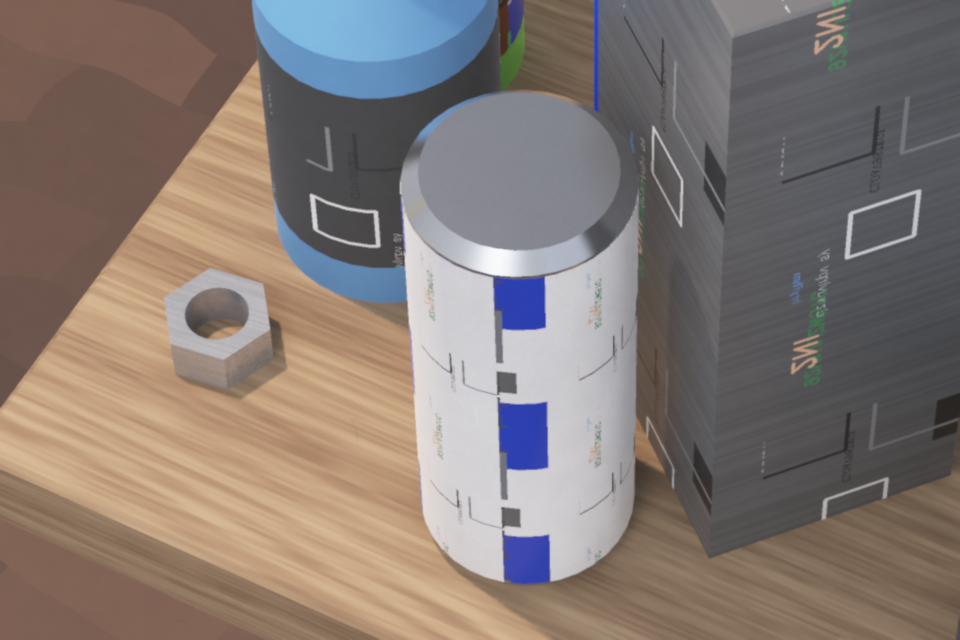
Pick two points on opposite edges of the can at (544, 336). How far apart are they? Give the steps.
Real span ≈ 5.2 cm
Opposite edges: (411, 342), (636, 332)
Span in the image = sqrt((636 - 411)^2 + (342 - 332)^2) = 225 px
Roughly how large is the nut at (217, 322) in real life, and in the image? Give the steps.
Real span ≈ 3.2 cm
Opposite edges: (210, 268), (227, 389)
Span in the image = sqrt((227 - 210)^2 + (389 - 268)^2) = 122 px
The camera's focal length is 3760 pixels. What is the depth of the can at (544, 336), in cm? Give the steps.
Distance = focal length * real span / span in the image = 3760 * 5.2 / 225 = 86.9 cm
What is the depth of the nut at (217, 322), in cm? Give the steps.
Distance = focal length * real span / span in the image = 3760 * 3.2 / 122 = 98.6 cm
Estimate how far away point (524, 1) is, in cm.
104.0
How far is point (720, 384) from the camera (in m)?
0.87
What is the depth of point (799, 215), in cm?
82.9
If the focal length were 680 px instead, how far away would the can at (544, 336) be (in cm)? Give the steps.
Distance = focal length * real span / span in the image = 680 * 5.2 / 225 = 15.7 cm
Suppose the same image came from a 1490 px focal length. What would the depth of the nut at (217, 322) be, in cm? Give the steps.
Distance = focal length * real span / span in the image = 1490 * 3.2 / 122 = 39.1 cm
